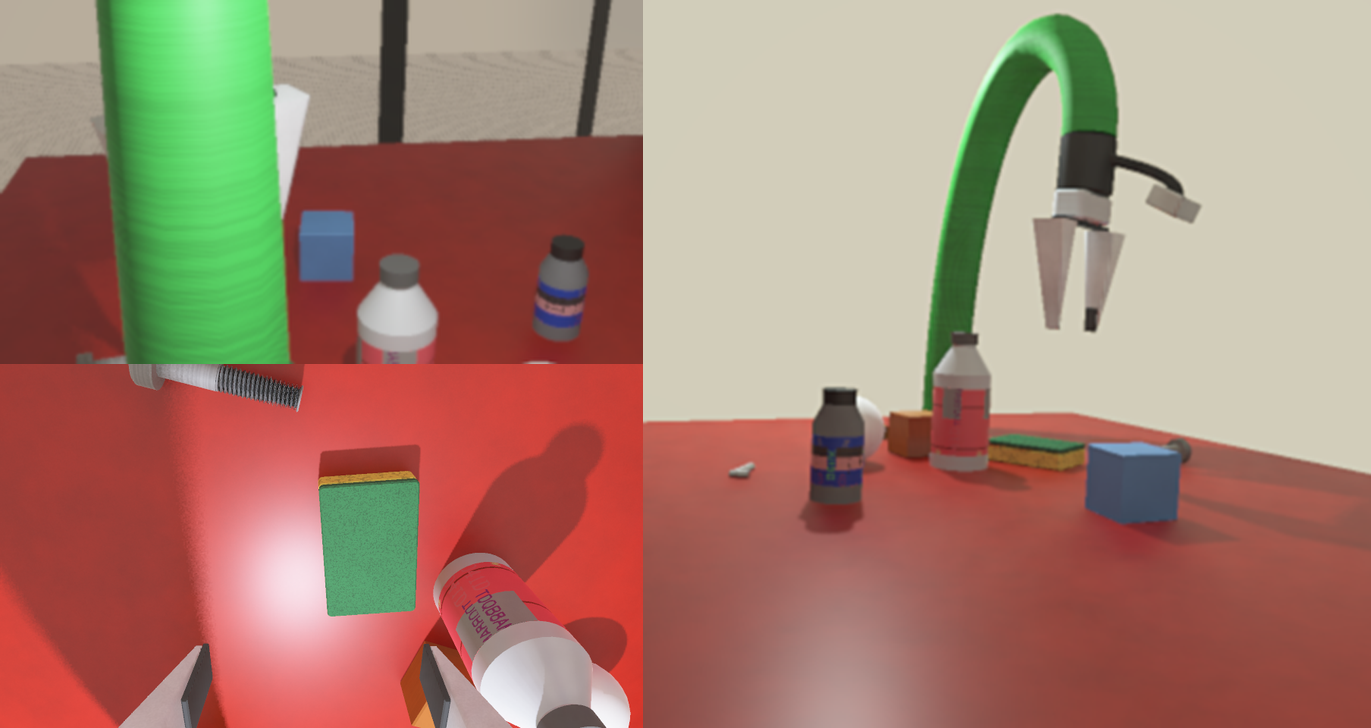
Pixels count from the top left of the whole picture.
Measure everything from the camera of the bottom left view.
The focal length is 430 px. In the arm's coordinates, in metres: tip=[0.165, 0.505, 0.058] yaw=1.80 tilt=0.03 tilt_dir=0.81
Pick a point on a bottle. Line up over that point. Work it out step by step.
Bottle: pixel (515, 645)
Where the gripper would land: (312, 516)
Error right in the picture ≈ 0.106 m
Error up in the picture ≈ -0.034 m
Picture right, in the arm's axes = (cos(yaw), sin(yaw)) = (cos(1.80), sin(1.80)) = (-0.227, 0.974)
Picture up, in the arm's axes = (-sin(yaw), cos(yaw)) = (-0.974, -0.227)
Move = error right × picture right + error up × picture up = 0.106 × (-0.227, 0.974) + (-0.034) × (-0.974, -0.227) = (0.009, 0.111) m
Goal = tip + move = (0.165, 0.505) + (0.009, 0.111) = (0.174, 0.616) m
Length of the move = √(0.009² + 0.111²) = 0.111 m
Already lined up (within 0.02 m)? 0.111 ≥ 0.02, so no
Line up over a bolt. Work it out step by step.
Bolt: pixel (218, 381)
Where the gripper would land: (312, 516)
Error right in the picture ≈ -0.054 m
Error up in the picture ≈ 0.091 m
Picture right, in the arm's axes = (cos(yaw), sin(yaw)) = (cos(1.80), sin(1.80)) = (-0.227, 0.974)
Picture up, in the arm's axes = (-sin(yaw), cos(yaw)) = (-0.974, -0.227)
Move = error right × picture right + error up × picture up = -0.054 × (-0.227, 0.974) + 0.091 × (-0.974, -0.227) = (-0.076, -0.073) m
Goal = tip + move = (0.165, 0.505) + (-0.076, -0.073) = (0.089, 0.432) m
Length of the move = √((-0.076)² + (-0.073)²) = 0.105 m
Already lined up (within 0.02 m)? 0.105 ≥ 0.02, so no
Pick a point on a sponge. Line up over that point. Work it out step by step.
Sponge: pixel (369, 542)
Where the gripper would land: (312, 516)
Error right in the picture ≈ 0.037 m
Error up in the picture ≈ -0.009 m
Picture right, in the arm's axes = (cos(yaw), sin(yaw)) = (cos(1.80), sin(1.80)) = (-0.227, 0.974)
Picture up, in the arm's axes = (-sin(yaw), cos(yaw)) = (-0.974, -0.227)
Move = error right × picture right + error up × picture up = 0.037 × (-0.227, 0.974) + (-0.009) × (-0.974, -0.227) = (0.000, 0.038) m
Goal = tip + move = (0.165, 0.505) + (0.000, 0.038) = (0.165, 0.543) m
Length of the move = √(0.000² + 0.038²) = 0.038 m
Already lined up (within 0.02 m)? 0.038 ≥ 0.02, so no
